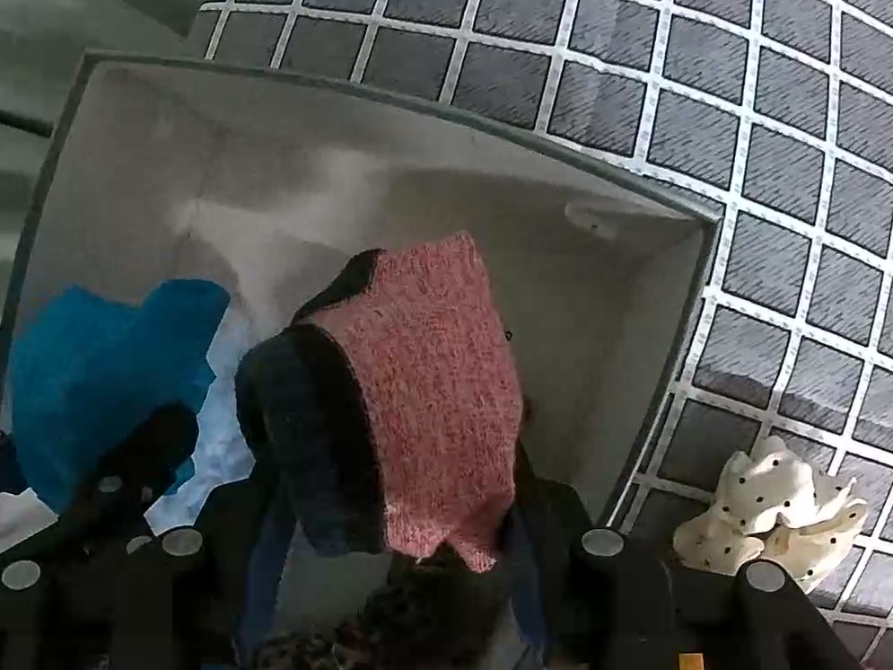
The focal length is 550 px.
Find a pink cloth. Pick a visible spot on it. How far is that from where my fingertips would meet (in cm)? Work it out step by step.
Where the fingertips would meet: at (398, 444), depth ≈ 12.9 cm
Pink cloth: at (424, 343), depth ≈ 9.4 cm
Forward = object depth - fingertip depth = 9.4 - 12.9 = -3.5 cm
Right of the fingertips ≈ 0.4 cm
Down from the fingertips ≈ -2.8 cm
Distance = √(forward² + right² + down²) = √((-3.5)² + 0.4² + (-2.8)²) = 4.5 cm
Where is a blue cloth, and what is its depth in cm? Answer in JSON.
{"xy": [91, 367], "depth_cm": 13.4}
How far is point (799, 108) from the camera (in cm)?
17.7
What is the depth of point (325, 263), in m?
0.230
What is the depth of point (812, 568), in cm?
13.0
